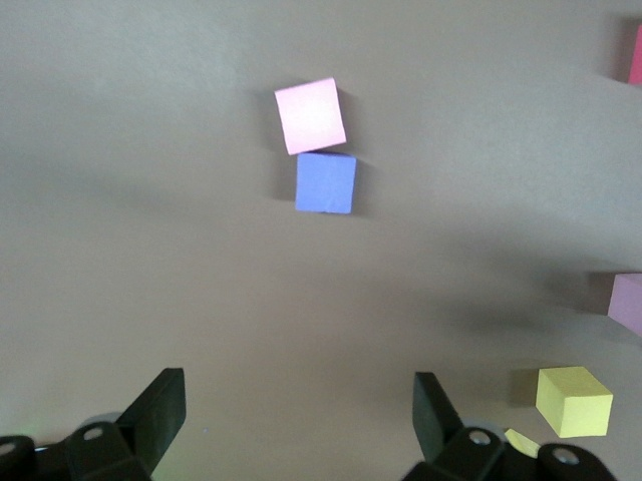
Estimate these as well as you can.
Would the pink block at (308, 105) make it through a 3.2 inches-wide passage?
[a] No
[b] Yes
Answer: b
How far apart are the pink block at (308, 105) and the yellow block at (574, 401) in real space, point to point?
[a] 19 inches
[b] 33 inches
[c] 58 inches
Answer: a
Who's closer to the camera, the yellow block at (574, 401) or the pink block at (308, 105)?
[a] the pink block
[b] the yellow block
Answer: a
